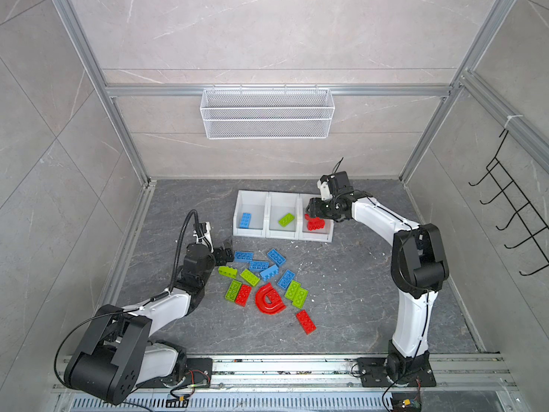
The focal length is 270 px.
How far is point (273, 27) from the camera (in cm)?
79.7
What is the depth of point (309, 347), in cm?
79.8
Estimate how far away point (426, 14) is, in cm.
77.6
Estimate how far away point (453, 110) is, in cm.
97.6
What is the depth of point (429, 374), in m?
0.747
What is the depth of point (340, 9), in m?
0.764
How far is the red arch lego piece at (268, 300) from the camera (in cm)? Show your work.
Real size ≈ 9.9 cm
Edges: (259, 287), (276, 313)
Apparent size = √((276 - 259)² + (313 - 287)²) = 31 px
Depth = focal length · real size / apparent size = 270 · 9.9 / 31 = 86.2 cm
